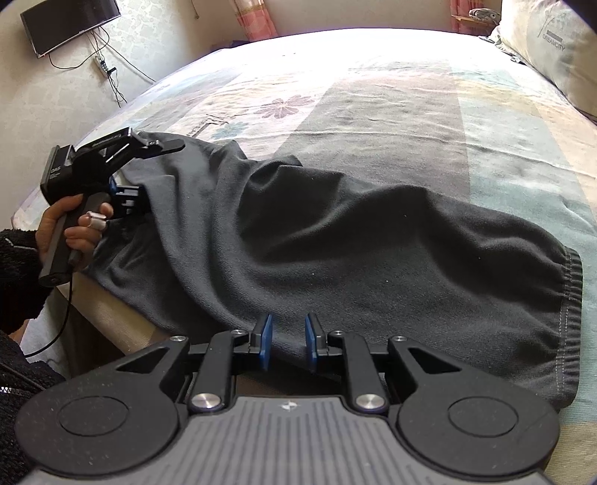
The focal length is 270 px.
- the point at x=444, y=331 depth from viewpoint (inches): 6.2
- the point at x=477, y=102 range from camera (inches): 13.0
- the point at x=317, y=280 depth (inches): 8.2
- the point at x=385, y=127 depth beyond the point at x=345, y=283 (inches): 4.9
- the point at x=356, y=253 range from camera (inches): 8.3
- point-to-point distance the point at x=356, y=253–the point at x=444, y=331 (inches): 3.5
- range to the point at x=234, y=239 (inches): 10.0
